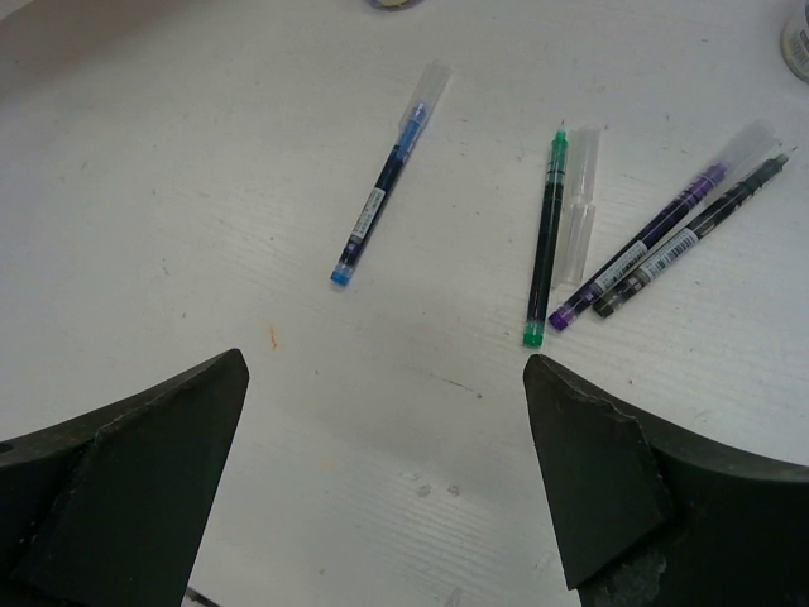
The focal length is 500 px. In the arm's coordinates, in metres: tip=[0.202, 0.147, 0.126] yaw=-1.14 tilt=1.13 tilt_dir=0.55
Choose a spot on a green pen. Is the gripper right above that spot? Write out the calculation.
Green pen: at (554, 186)
Spot straight below the gripper: (446, 392)
Offset right in the image ≈ 0.060 m
Offset up in the image ≈ 0.104 m
Image right, in the arm's axes = (cos(yaw), sin(yaw)) = (cos(-1.14), sin(-1.14)) = (0.418, -0.909)
Image up, in the arm's axes = (-sin(yaw), cos(yaw)) = (0.909, 0.418)
Move = offset right × image right + offset up × image up = 0.060 × (0.418, -0.909) + 0.104 × (0.909, 0.418) = (0.120, -0.011) m
Goal = tip + move = (0.202, 0.147) + (0.120, -0.011) = (0.322, 0.136) m
Distance to move = √(0.120² + (-0.011)²) = 0.121 m
Lined up (within 0.02 m)? 0.121 ≥ 0.02, so no
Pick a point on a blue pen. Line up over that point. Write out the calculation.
Blue pen: at (436, 75)
Spot straight below the gripper: (446, 392)
Offset right in the image ≈ -0.002 m
Offset up in the image ≈ 0.186 m
Image right, in the arm's axes = (cos(yaw), sin(yaw)) = (cos(-1.14), sin(-1.14)) = (0.418, -0.909)
Image up, in the arm's axes = (-sin(yaw), cos(yaw)) = (0.909, 0.418)
Move = offset right × image right + offset up × image up = -0.002 × (0.418, -0.909) + 0.186 × (0.909, 0.418) = (0.168, 0.080) m
Goal = tip + move = (0.202, 0.147) + (0.168, 0.080) = (0.370, 0.227) m
Distance to move = √(0.168² + 0.080²) = 0.186 m
Already lined up (within 0.02 m)? 0.186 ≥ 0.02, so no
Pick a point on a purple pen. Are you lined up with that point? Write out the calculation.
Purple pen: at (751, 144)
Spot straight below the gripper: (446, 392)
Offset right in the image ≈ 0.155 m
Offset up in the image ≈ 0.118 m
Image right, in the arm's axes = (cos(yaw), sin(yaw)) = (cos(-1.14), sin(-1.14)) = (0.418, -0.909)
Image up, in the arm's axes = (-sin(yaw), cos(yaw)) = (0.909, 0.418)
Move = offset right × image right + offset up × image up = 0.155 × (0.418, -0.909) + 0.118 × (0.909, 0.418) = (0.172, -0.092) m
Goal = tip + move = (0.202, 0.147) + (0.172, -0.092) = (0.374, 0.055) m
Distance to move = √(0.172² + (-0.092)²) = 0.195 m
Lined up (within 0.02 m)? 0.195 ≥ 0.02, so no
